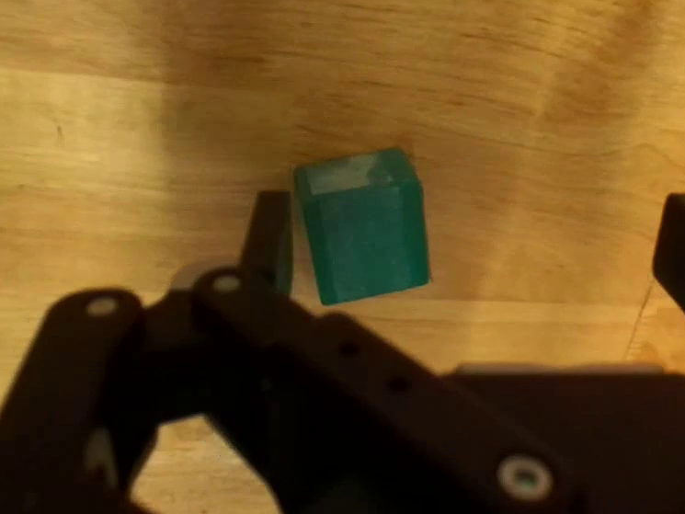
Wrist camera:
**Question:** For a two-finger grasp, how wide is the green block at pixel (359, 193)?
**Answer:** It measures about 3.7cm.

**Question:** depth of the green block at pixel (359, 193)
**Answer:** It's roughly 20.8cm from the lens.

